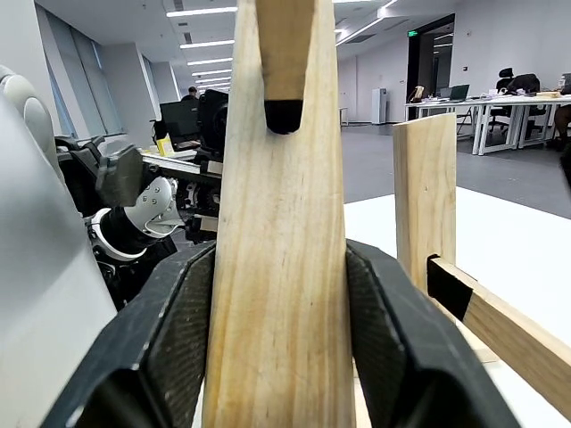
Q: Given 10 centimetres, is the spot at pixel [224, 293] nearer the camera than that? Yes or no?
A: Yes
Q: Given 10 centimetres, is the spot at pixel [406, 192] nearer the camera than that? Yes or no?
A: No
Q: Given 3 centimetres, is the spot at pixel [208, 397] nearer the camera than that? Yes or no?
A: No
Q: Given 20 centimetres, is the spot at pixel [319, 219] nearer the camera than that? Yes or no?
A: Yes
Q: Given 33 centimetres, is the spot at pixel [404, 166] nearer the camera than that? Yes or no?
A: Yes
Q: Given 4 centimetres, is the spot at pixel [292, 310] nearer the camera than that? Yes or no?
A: No
